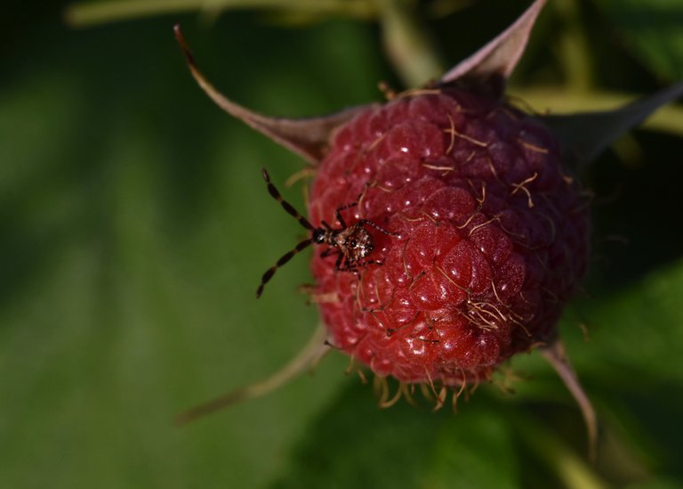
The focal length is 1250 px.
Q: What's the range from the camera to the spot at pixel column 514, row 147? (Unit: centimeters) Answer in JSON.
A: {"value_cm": 7.4}
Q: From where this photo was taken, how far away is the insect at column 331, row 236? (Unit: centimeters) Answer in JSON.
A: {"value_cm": 7.3}
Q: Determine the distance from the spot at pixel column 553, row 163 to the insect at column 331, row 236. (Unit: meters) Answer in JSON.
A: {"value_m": 0.014}
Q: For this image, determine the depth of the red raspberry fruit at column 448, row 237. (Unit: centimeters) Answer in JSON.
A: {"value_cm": 6.9}
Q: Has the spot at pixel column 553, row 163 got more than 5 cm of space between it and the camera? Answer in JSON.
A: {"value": true}
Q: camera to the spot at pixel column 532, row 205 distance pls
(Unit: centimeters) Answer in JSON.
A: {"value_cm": 7.2}
